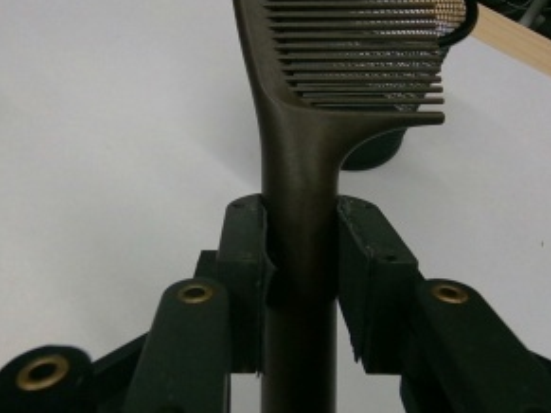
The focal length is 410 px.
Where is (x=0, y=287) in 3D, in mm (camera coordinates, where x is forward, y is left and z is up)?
(202, 139, -41)

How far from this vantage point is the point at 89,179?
24.2 cm

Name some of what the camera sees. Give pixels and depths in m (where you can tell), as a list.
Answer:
- mesh cup (379, 150)
- dark brown comb (300, 167): 0.085 m

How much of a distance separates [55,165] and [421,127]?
244mm

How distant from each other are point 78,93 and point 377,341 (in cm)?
27.5

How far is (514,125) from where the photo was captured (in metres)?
0.305

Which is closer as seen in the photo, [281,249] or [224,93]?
[281,249]

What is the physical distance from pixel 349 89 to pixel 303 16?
0.019 m

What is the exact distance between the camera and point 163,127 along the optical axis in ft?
0.884

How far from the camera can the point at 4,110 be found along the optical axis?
0.859ft

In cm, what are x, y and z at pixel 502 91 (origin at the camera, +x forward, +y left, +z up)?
(32.4, -17.7, 8.9)

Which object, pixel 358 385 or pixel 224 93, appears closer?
pixel 358 385

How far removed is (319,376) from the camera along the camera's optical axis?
8.8 cm

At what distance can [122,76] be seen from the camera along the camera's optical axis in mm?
291

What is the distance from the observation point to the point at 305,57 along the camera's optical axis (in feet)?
0.295

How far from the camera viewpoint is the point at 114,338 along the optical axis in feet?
0.642

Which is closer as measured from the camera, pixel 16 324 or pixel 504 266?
pixel 16 324

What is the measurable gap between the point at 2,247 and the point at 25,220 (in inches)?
0.71
